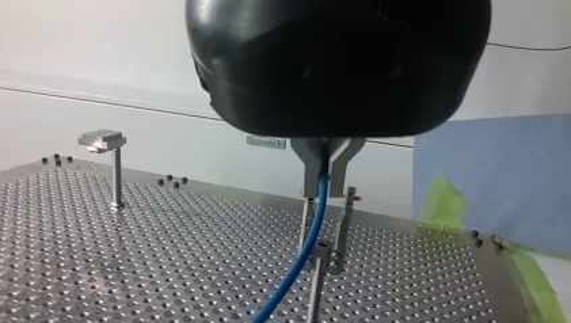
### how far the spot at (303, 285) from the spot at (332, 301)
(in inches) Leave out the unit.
1.6

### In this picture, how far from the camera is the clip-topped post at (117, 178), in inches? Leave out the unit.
23.8

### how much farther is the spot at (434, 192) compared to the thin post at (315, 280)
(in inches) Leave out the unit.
14.8

